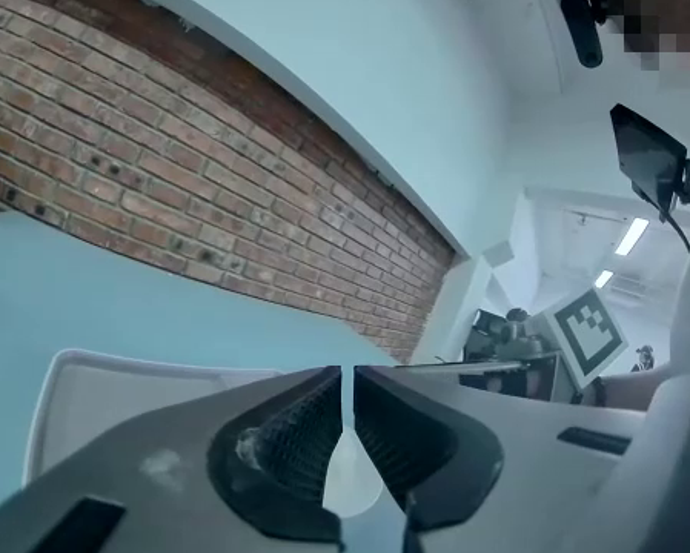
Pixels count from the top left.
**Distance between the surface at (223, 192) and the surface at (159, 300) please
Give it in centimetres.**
Best guess: 37.3cm.

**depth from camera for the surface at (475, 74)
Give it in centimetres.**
It's 108.6cm away.

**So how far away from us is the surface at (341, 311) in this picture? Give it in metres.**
Estimated at 1.087m.

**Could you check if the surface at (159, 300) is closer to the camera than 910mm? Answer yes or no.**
yes

